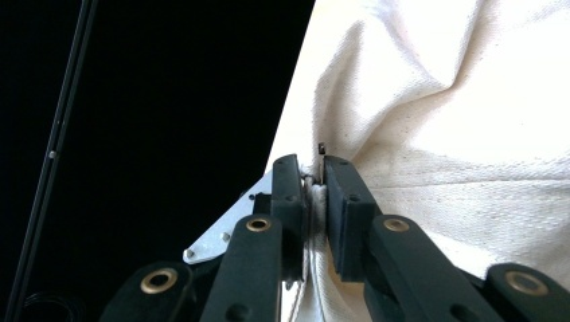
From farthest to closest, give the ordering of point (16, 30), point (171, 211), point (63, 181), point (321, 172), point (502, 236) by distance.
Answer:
point (171, 211), point (63, 181), point (16, 30), point (502, 236), point (321, 172)

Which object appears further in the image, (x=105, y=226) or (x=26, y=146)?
(x=105, y=226)

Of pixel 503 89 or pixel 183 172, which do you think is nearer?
pixel 503 89

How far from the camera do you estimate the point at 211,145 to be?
1.075 m

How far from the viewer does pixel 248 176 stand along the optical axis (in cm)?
116.6

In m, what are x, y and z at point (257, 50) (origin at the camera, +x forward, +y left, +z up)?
(1.036, 0.094, 0.398)

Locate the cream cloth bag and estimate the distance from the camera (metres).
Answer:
(456, 134), 0.162 metres

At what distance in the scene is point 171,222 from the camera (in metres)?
1.106

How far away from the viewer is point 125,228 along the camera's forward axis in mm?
1050

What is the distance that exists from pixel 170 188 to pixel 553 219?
3.534 feet

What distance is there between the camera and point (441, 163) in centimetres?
16.2

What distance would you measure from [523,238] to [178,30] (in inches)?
40.28

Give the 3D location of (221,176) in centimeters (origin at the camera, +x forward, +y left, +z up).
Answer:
(112.3, 24.1, -5.6)

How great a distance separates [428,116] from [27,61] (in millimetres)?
1084

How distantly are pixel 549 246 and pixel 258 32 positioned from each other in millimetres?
1030

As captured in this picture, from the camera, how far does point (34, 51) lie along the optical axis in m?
0.828

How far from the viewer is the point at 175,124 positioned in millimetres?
1010

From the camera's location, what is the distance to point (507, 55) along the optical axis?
0.518 feet
